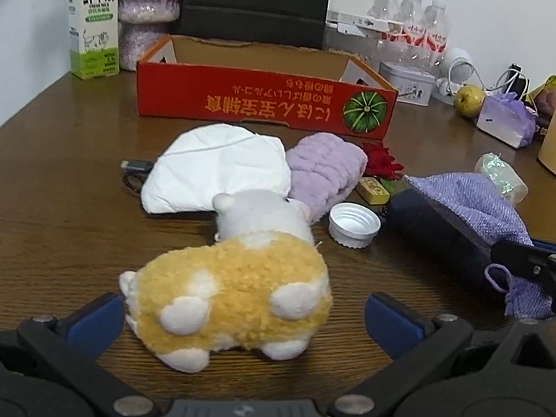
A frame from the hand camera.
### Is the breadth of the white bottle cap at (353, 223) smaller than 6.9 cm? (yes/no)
Yes.

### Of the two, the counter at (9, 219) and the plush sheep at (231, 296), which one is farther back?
The counter.

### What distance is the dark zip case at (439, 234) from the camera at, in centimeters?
26.0 cm.

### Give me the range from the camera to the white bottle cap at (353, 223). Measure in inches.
11.0 in.

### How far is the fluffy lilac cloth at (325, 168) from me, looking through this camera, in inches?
11.3 in.

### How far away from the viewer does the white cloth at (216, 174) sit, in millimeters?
283 mm.

